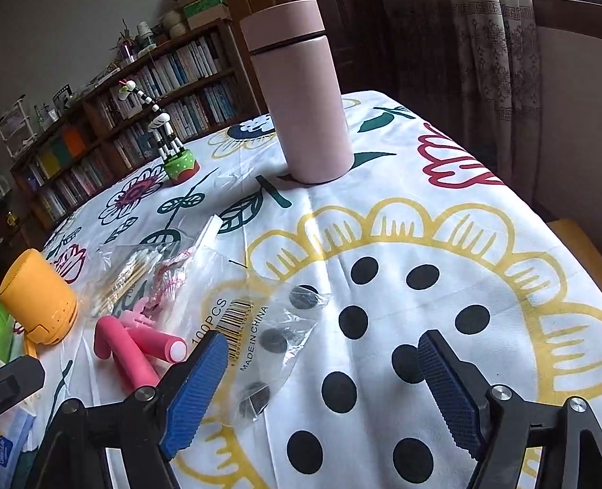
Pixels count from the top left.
I'm trying to figure out if the surface at (306, 88) or the surface at (485, 394) is closer to the camera. Which?
1. the surface at (306, 88)
2. the surface at (485, 394)
Answer: 2
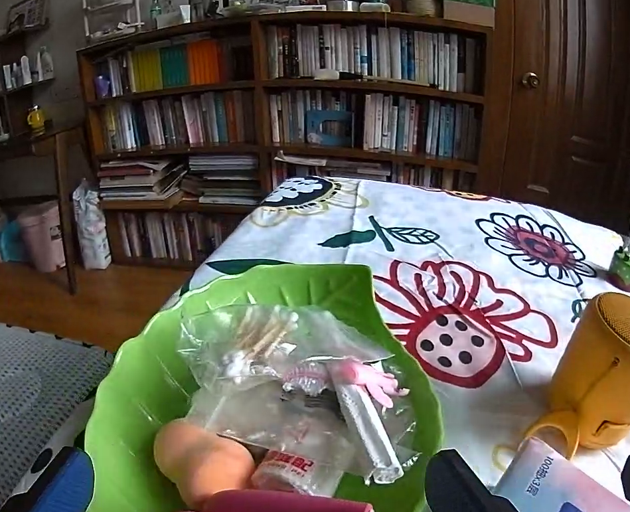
I'm trying to figure out if the surface at (538, 190) or the surface at (285, 459) is closer to the camera. Which?
1. the surface at (285, 459)
2. the surface at (538, 190)
Answer: 1
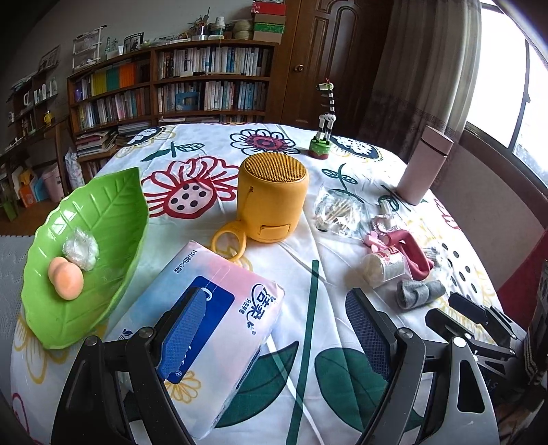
I'm trying to figure out if the surface at (238, 125) or the surface at (172, 189) is closer to the camera. Which?
1. the surface at (172, 189)
2. the surface at (238, 125)
Answer: 1
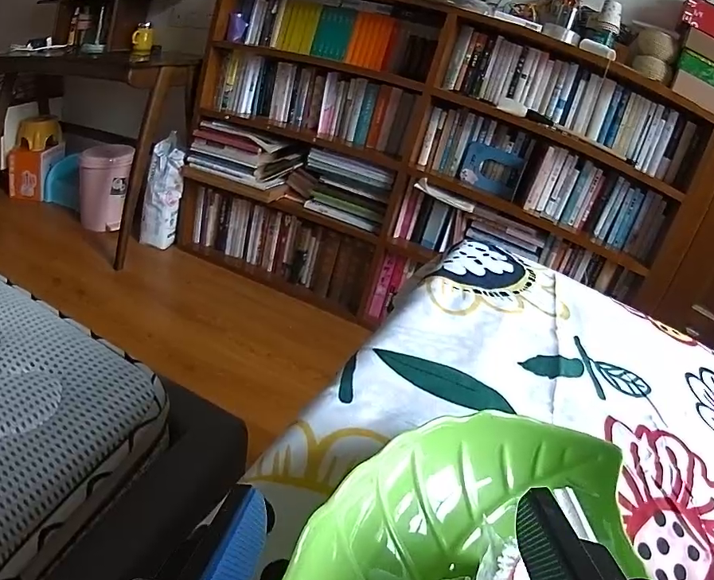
I'm trying to figure out if the surface at (594, 378) or the surface at (670, 453) is closer to the camera. Which?
1. the surface at (594, 378)
2. the surface at (670, 453)
Answer: 2
